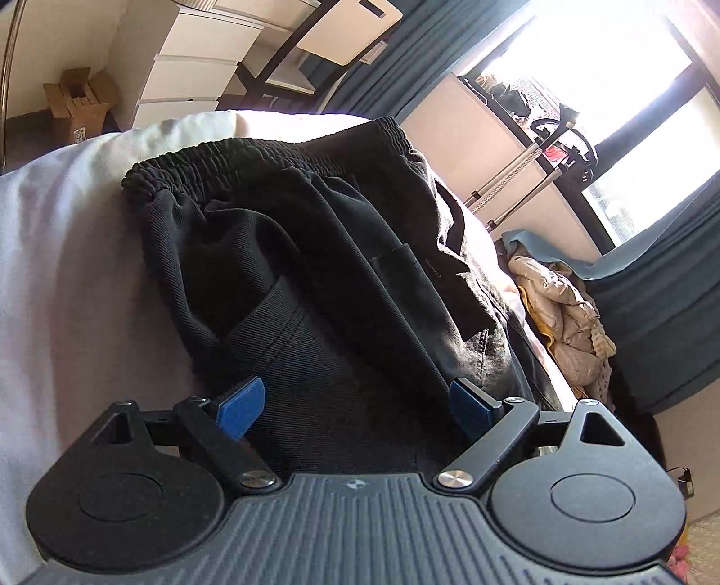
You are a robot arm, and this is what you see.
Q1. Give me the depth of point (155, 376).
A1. 0.15 m

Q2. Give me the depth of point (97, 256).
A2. 0.15 m

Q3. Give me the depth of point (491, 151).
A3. 1.49 m

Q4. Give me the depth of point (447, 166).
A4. 1.62 m

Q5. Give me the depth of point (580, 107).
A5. 1.30 m

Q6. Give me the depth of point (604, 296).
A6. 1.41 m

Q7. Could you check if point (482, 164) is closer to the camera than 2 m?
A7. Yes

